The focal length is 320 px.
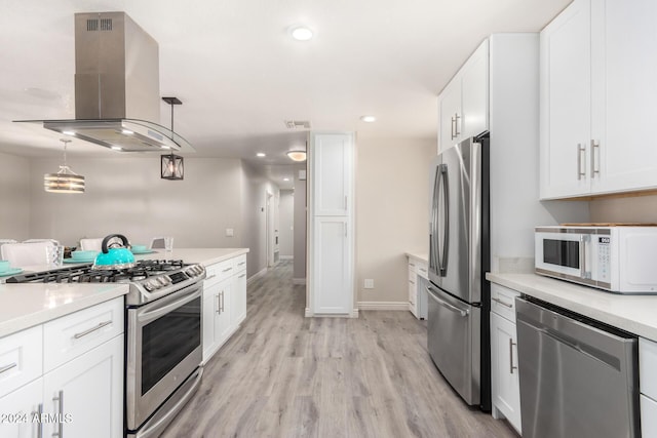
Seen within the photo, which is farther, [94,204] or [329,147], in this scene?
[94,204]

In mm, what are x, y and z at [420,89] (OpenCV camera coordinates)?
(815, -1147, 2855)

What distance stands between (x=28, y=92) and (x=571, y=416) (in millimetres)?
4463

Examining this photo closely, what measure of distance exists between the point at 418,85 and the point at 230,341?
305cm

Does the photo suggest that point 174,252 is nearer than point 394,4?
No

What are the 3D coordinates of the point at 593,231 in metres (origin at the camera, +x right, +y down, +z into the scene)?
(1.25, 0.06, 1.51)

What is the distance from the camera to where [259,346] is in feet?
10.5

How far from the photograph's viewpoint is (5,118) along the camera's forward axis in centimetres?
373

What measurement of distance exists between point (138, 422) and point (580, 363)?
6.59ft

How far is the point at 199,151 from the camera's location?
5.45 metres

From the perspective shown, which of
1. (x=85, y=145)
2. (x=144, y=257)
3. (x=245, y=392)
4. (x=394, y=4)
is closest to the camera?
(x=394, y=4)

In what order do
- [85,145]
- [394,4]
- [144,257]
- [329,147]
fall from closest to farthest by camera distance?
[394,4], [144,257], [329,147], [85,145]

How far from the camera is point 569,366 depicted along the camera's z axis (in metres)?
1.29

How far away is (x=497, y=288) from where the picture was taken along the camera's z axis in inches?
76.8

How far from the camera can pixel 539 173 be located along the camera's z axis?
2.03 m

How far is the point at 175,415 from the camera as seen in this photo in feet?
6.53

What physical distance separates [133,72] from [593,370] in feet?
8.54

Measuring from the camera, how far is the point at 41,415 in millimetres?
1116

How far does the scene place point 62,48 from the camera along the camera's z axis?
214cm

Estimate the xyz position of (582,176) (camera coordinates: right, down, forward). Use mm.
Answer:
(1328, -220, 1684)

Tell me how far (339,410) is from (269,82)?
8.35ft

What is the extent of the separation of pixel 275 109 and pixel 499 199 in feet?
7.71
